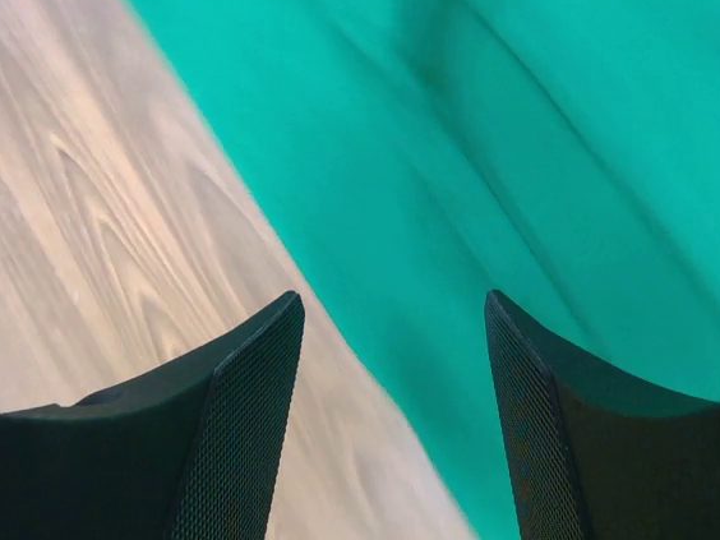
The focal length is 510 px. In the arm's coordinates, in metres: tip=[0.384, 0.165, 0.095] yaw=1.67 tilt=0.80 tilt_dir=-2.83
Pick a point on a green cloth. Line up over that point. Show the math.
Green cloth: at (562, 118)
Where the gripper would land: (434, 264)
Gap right in the picture ~ 0.052 m
Gap up in the picture ~ 0.061 m
Picture right, in the arm's axes = (cos(yaw), sin(yaw)) = (cos(1.67), sin(1.67)) = (-0.099, 0.995)
Picture up, in the arm's axes = (-sin(yaw), cos(yaw)) = (-0.995, -0.099)
Move = gap right * picture right + gap up * picture up = 0.052 * (-0.099, 0.995) + 0.061 * (-0.995, -0.099) = (-0.066, 0.046) m
Target = tip + move = (0.384, 0.165) + (-0.066, 0.046) = (0.318, 0.211) m
Length of the move = sqrt((-0.066)**2 + 0.046**2) = 0.080 m
Lined up before the move (within 0.02 m)? 0.080 >= 0.02, so no
